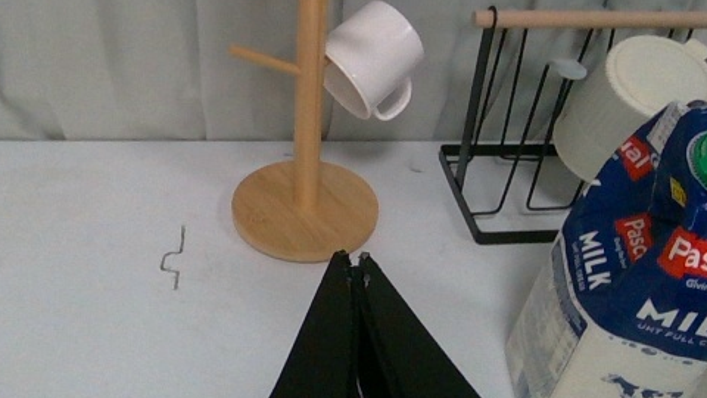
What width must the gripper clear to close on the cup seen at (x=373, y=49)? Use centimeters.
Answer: Around 8 cm
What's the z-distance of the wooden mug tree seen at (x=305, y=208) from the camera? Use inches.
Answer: Around 20 in
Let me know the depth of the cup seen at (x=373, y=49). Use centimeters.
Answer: Around 44 cm
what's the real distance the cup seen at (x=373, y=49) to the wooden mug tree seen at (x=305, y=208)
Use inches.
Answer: Around 6 in
